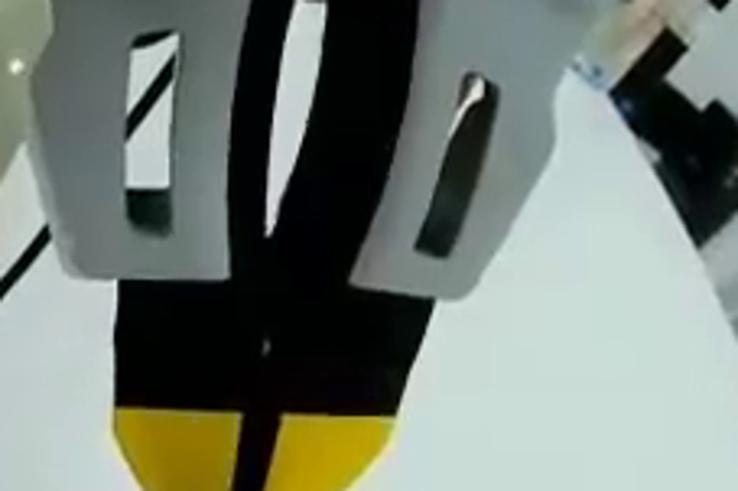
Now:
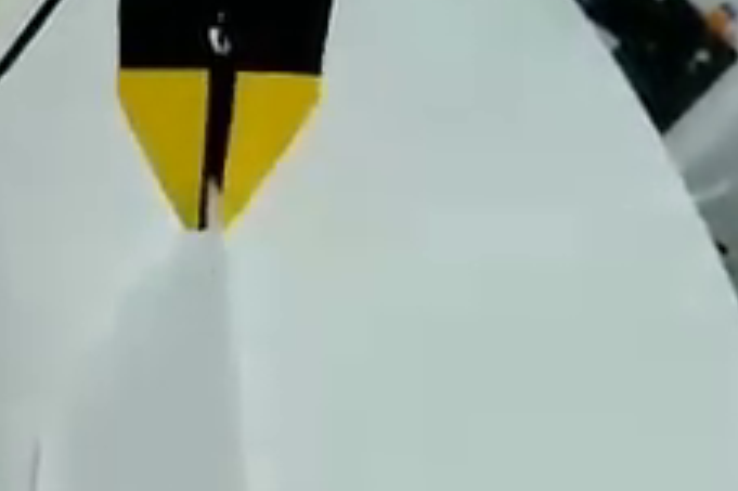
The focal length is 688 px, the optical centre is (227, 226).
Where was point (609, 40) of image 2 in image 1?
[651, 154]
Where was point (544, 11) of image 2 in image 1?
[592, 130]
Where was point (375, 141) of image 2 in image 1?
hidden
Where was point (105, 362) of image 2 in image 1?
out of view
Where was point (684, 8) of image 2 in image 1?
[725, 119]
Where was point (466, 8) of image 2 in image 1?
hidden
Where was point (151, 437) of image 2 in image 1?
out of view
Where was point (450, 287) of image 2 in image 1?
[492, 443]
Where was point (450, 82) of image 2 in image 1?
hidden
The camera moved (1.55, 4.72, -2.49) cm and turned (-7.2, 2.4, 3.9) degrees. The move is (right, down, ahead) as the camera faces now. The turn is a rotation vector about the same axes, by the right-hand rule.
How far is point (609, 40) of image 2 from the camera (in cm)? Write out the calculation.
In image 1: (651, 154)
Lens distortion: too large to triangulate
Depth: about 242.3 cm
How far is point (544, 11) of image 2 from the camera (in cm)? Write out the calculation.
In image 1: (592, 130)
Lens distortion: too large to triangulate
Depth: about 130.7 cm
